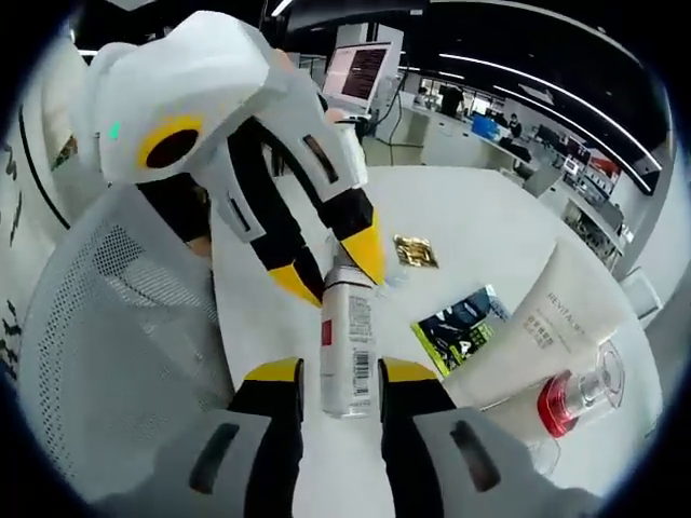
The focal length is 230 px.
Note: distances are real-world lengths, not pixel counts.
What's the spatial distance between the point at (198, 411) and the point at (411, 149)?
Approx. 389.5 cm
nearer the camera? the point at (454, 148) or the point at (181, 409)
The point at (181, 409)
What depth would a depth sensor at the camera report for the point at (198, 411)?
Approx. 15.1 cm
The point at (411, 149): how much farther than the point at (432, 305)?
Approx. 301.1 cm
